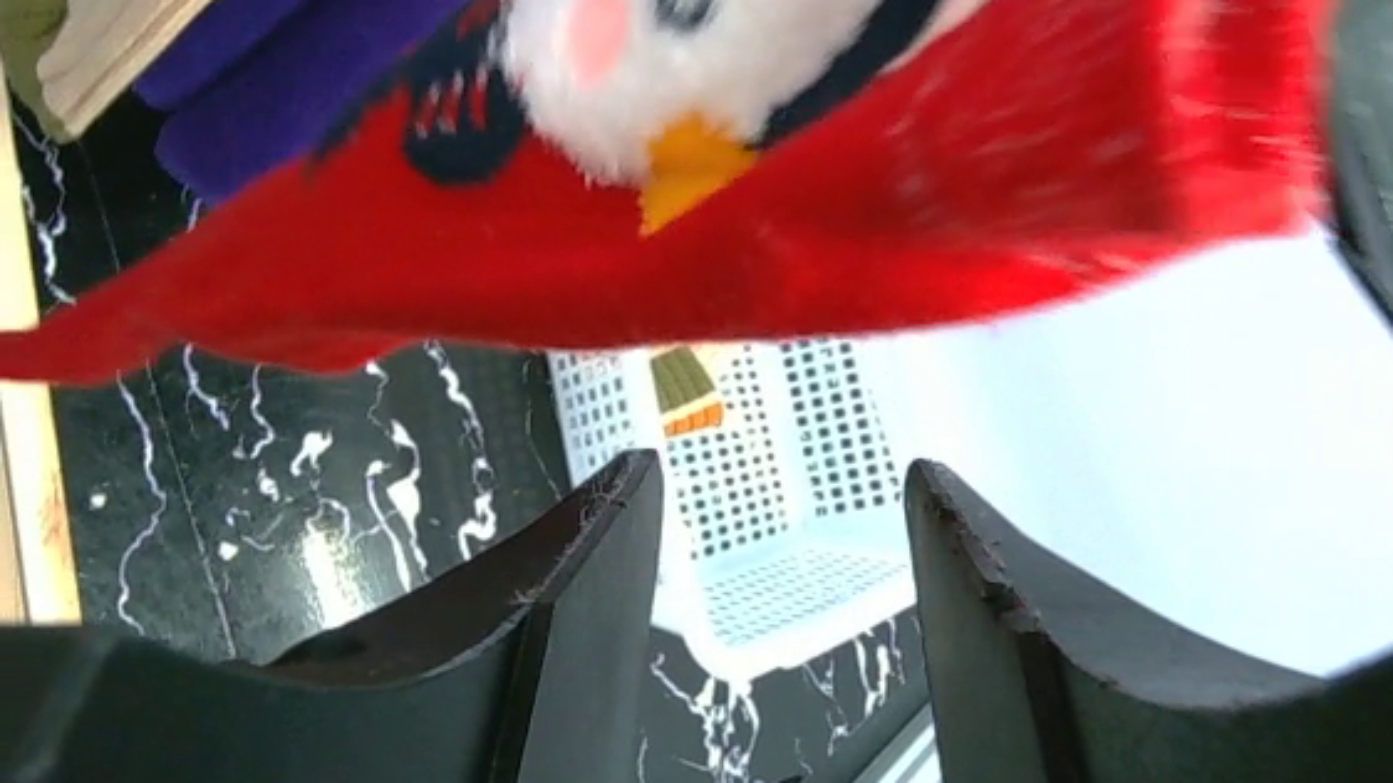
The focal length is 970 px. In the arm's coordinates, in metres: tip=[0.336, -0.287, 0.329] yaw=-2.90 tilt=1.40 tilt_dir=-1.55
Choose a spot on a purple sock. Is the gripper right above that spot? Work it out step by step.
Purple sock: at (283, 95)
Spot straight below the gripper: (48, 642)
Offset right in the picture: about -0.021 m, ignoring height (the point only appears right of the landing spot because of the viewpoint)
Offset up in the picture: about 0.154 m
Picture right, in the arm's axes = (cos(yaw), sin(yaw)) = (cos(-2.90), sin(-2.90)) = (-0.971, -0.239)
Picture up, in the arm's axes = (-sin(yaw), cos(yaw)) = (0.239, -0.971)
Move = offset right * picture right + offset up * picture up = -0.021 * (-0.971, -0.239) + 0.154 * (0.239, -0.971) = (0.057, -0.145) m
Goal = tip + move = (0.336, -0.287) + (0.057, -0.145) = (0.393, -0.432) m
Distance to move = sqrt(0.057^2 + (-0.145)^2) = 0.156 m
Lined up (within 0.02 m)? 0.156 >= 0.02, so no
